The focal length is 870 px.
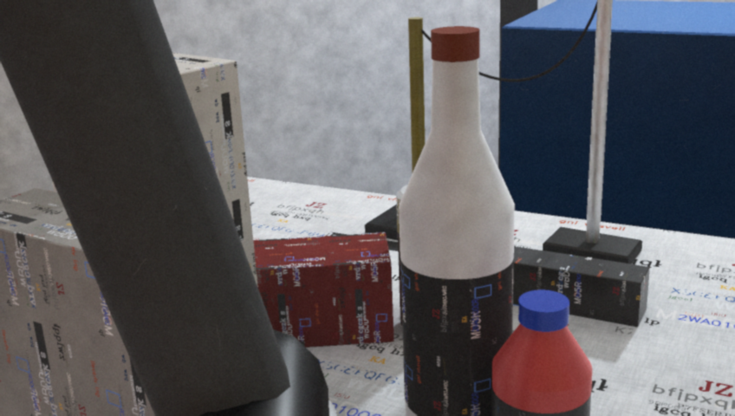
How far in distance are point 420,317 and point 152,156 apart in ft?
0.979

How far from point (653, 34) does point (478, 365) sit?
1.340m

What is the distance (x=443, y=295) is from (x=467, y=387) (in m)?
0.069

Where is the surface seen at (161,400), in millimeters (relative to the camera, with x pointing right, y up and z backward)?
(-83, -78, -351)

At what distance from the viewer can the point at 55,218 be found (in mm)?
539

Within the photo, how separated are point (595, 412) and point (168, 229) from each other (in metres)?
0.453

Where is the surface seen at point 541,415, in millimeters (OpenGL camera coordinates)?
(104, -124, -520)

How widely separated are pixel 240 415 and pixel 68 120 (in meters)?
0.131

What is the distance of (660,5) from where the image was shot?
206.3 cm

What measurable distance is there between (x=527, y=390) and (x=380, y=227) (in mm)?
510

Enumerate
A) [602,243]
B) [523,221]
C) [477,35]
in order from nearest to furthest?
[477,35]
[602,243]
[523,221]

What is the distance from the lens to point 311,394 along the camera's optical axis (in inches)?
15.19

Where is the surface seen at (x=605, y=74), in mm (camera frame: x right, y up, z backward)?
(239, 134, -876)

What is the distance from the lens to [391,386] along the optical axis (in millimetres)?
715

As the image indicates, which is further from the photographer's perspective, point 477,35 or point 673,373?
point 673,373

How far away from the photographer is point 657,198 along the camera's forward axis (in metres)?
1.842

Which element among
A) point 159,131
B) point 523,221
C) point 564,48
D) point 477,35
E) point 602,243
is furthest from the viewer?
point 564,48

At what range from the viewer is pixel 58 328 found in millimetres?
528

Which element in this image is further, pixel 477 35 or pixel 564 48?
pixel 564 48

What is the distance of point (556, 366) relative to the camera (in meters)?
0.517

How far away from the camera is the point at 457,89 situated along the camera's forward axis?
0.534m

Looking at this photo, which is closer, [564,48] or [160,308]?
[160,308]

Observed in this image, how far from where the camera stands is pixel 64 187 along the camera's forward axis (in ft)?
1.049
